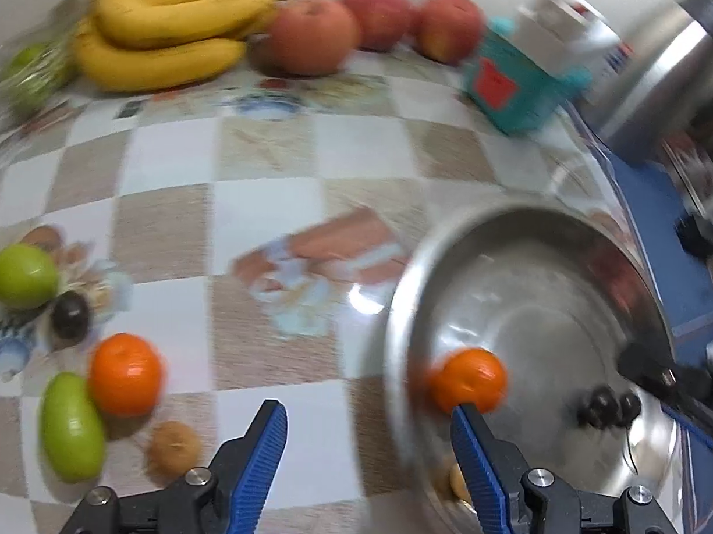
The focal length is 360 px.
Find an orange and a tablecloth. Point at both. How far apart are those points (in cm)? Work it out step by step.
Orange: pixel (467, 380), depth ≈ 16.1 cm
Tablecloth: pixel (173, 228), depth ≈ 18.1 cm
Gap in the image plane ≈ 17.8 cm
Depth gap = 18.1 - 16.1 = 2.0 cm
Distance = √(gap in the image plane² + depth gap²) = √(17.8² + 2.0²) = 17.9 cm
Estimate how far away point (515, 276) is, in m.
0.22
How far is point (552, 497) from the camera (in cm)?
6.5
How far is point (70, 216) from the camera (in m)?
0.17
